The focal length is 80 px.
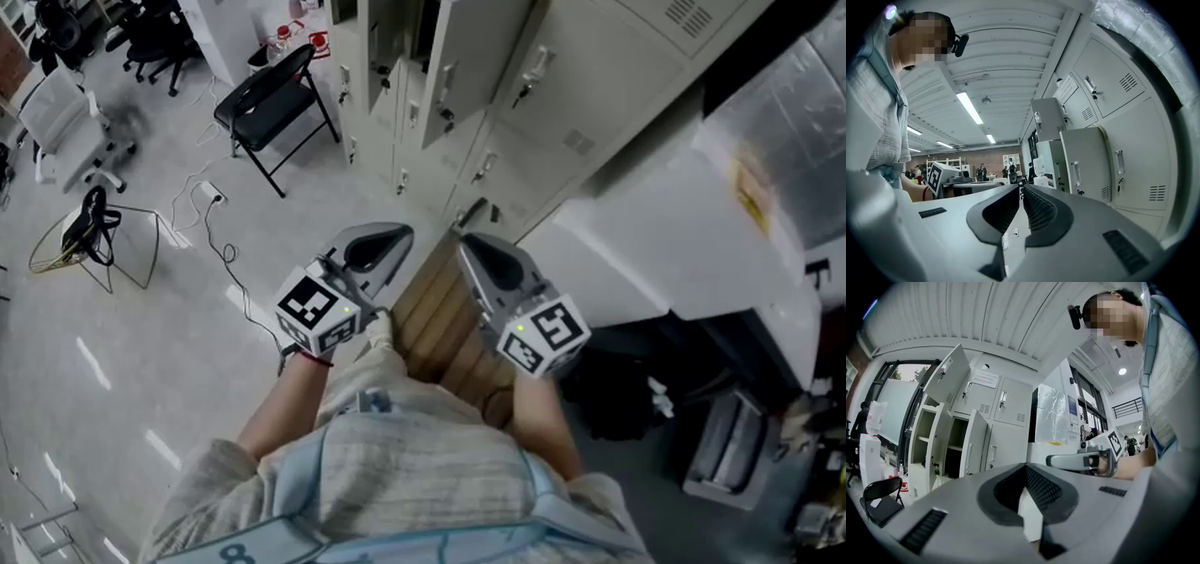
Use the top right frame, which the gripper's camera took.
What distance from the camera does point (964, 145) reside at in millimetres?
4565

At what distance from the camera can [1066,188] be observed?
459 millimetres

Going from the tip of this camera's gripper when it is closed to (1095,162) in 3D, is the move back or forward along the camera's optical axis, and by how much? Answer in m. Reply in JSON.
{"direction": "forward", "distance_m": 0.207}

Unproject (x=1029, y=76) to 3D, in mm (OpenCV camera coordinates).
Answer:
(178, -1424, 1515)

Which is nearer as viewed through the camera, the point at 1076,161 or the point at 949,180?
the point at 949,180

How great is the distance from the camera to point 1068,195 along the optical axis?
67 mm

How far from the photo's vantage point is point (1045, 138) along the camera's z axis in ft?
2.177

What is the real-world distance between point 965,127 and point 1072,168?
12.326 feet

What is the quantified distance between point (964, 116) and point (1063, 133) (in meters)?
3.048

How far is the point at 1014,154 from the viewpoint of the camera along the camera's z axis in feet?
16.293

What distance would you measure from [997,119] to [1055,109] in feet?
8.538

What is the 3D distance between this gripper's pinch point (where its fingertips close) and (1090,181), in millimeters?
396

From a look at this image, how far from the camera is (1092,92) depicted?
1.150 ft

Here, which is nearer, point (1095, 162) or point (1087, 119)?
point (1095, 162)

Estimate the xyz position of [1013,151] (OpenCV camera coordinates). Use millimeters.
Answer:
(-471, 515, 5009)

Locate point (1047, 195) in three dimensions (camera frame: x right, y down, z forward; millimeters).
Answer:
(26, 53, 73)

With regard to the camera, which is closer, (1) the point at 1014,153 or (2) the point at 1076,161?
(2) the point at 1076,161

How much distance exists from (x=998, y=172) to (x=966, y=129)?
292.6 centimetres

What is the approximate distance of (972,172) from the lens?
14.407ft

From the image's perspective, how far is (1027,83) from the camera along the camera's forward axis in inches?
65.52

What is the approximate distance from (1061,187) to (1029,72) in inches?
77.95

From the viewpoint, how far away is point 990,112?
250.1 centimetres

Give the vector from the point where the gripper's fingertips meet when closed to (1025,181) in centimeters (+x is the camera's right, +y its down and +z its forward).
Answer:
(16.1, 129.3, 266.7)

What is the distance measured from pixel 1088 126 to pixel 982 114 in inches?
109.92

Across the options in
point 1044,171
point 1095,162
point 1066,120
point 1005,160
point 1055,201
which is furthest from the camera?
point 1005,160

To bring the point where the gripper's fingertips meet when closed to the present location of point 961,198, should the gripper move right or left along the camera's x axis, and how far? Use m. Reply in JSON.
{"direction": "left", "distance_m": 0.043}

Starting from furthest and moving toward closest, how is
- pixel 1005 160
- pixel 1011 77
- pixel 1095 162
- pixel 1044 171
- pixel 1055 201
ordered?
pixel 1005 160 → pixel 1044 171 → pixel 1011 77 → pixel 1095 162 → pixel 1055 201
